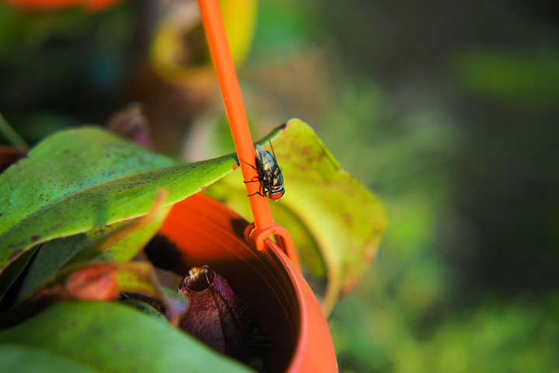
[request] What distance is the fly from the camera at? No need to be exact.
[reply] Maybe 9 centimetres.
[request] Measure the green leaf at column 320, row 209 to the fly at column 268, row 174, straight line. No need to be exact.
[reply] I'd say 2 centimetres.
